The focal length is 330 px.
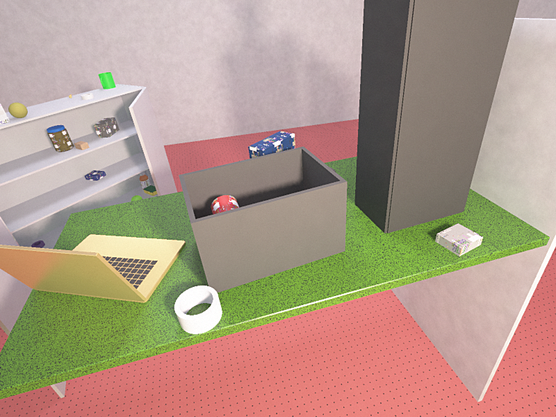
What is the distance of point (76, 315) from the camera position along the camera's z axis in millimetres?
802

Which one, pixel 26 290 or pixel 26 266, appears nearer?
pixel 26 266

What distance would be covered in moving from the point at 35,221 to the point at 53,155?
1.133ft

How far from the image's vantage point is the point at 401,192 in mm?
897

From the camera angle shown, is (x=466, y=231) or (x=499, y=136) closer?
(x=466, y=231)

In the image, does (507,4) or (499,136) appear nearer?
(507,4)

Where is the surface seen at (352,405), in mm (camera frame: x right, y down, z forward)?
(312, 823, 1365)

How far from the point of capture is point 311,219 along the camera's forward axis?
81.2 cm

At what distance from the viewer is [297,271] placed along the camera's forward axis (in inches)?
33.93

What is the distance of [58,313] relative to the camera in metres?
0.81

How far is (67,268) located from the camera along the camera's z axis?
2.381ft

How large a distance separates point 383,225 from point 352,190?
25.6 centimetres

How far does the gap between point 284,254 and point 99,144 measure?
1388 millimetres

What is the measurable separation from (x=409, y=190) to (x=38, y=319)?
100.9cm

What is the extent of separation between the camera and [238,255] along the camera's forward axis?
788mm

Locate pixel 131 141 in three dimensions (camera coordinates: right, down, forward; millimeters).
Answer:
(-954, -435, 2121)

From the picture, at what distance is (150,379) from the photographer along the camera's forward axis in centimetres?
153.9
